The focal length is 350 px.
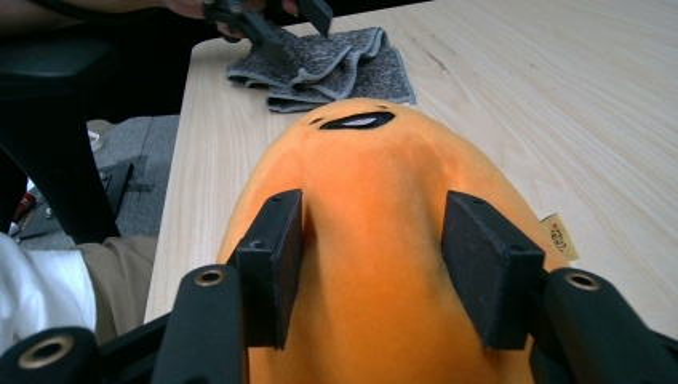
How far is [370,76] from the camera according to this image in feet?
1.108

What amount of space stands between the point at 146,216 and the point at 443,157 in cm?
125.2

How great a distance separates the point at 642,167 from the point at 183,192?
316mm

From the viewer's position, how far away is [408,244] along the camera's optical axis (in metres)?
0.095

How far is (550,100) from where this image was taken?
29.6 centimetres

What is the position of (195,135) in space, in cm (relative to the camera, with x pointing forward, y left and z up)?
(30.2, 12.4, 4.9)

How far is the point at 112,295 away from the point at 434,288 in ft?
0.949

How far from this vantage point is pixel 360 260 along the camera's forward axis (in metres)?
0.092

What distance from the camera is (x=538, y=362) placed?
6.5 cm

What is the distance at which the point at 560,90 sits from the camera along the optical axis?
1.001 ft

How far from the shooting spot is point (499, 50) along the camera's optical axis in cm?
37.1

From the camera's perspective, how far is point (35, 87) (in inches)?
11.78

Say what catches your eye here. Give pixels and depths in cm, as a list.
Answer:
- orange plush toy [376, 240]: 9.4 cm

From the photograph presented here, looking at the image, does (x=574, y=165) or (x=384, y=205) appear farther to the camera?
(x=574, y=165)

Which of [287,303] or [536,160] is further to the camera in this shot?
[536,160]

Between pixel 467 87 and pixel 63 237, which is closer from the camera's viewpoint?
pixel 467 87

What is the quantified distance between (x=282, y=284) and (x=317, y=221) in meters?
0.030

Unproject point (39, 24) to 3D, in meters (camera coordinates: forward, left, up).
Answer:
(0.338, 0.293, 0.163)
